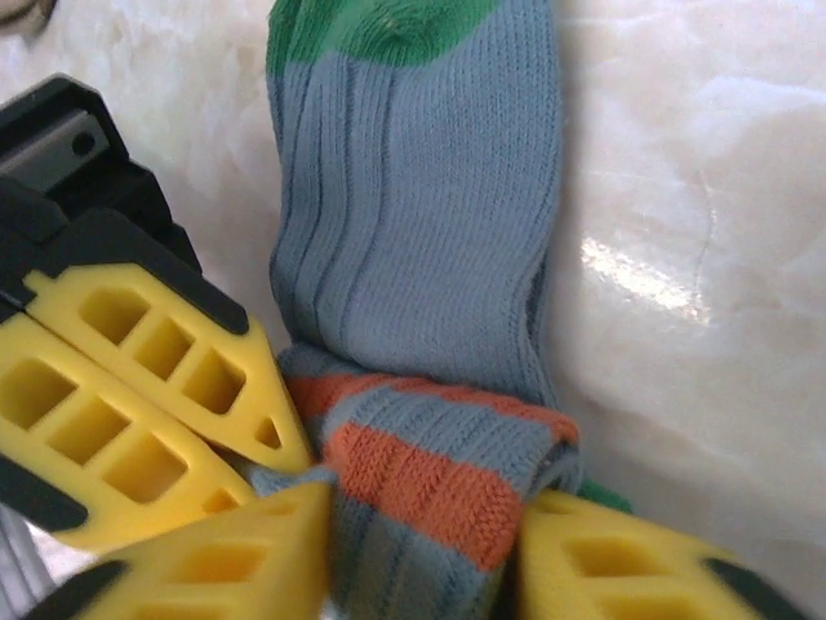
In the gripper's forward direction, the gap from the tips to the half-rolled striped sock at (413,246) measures 1.7 inches.
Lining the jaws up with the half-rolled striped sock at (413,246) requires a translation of 0.0 inches to the left and 1.4 inches up.
